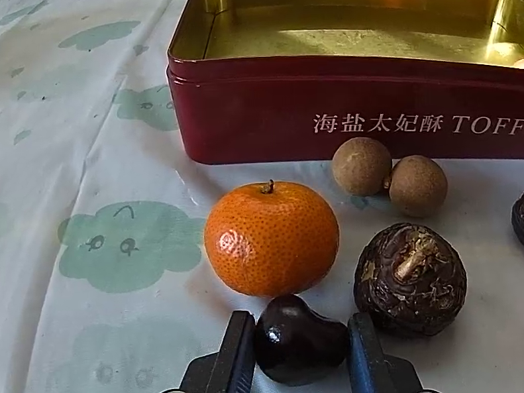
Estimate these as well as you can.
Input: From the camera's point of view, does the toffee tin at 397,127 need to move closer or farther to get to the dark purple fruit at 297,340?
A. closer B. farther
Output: A
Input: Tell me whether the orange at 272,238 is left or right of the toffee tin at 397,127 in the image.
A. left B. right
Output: A
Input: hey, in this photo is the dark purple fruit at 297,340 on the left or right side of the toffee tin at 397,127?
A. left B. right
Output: A
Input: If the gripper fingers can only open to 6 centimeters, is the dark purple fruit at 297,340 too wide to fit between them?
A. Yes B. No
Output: B
